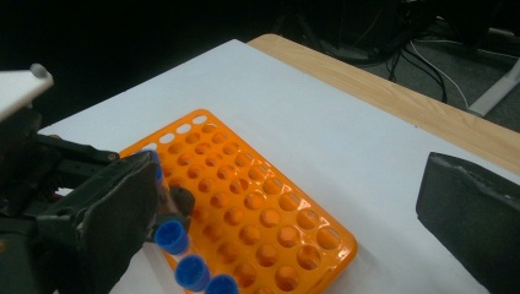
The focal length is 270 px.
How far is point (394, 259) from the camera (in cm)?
23.9
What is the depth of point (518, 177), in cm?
28.1
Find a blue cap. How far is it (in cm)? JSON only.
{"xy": [191, 272], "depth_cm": 13.7}
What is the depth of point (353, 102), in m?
0.391
